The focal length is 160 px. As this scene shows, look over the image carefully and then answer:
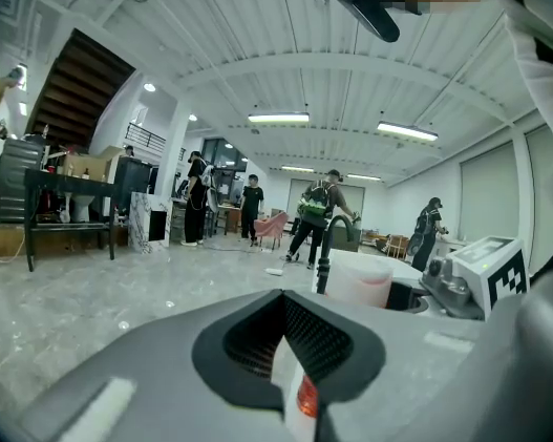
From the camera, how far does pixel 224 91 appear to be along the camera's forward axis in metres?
2.31

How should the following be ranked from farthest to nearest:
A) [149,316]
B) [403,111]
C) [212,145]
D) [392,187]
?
[212,145], [392,187], [403,111], [149,316]

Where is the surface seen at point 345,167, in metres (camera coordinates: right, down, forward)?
(2.121, -1.628, 4.462)

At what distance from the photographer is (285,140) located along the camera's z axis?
153.11 inches

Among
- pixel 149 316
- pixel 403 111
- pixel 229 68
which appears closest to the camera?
pixel 149 316

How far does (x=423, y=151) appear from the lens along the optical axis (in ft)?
8.43

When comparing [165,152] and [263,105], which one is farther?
[263,105]

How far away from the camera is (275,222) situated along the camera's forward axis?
3.28 metres

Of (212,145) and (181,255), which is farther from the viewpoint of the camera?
(212,145)

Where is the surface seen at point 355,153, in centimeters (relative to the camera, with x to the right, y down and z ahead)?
(218.9, -185.4, 391.5)

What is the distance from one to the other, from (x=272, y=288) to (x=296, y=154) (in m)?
4.08

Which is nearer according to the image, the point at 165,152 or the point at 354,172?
the point at 165,152

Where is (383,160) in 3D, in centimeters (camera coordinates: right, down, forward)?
(310.0, -173.6, 387.9)

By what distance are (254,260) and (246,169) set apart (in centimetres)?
320.1

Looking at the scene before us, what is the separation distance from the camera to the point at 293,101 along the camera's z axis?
242.9cm

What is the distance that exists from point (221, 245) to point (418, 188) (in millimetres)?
5398

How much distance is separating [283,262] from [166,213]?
1.93 m

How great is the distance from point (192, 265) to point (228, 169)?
3744 mm

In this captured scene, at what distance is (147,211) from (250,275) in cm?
154.8

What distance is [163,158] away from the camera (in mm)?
2261

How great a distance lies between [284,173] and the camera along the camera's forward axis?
459.2 centimetres

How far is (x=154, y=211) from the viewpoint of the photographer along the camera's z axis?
5.985ft

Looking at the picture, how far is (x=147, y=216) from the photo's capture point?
1724mm
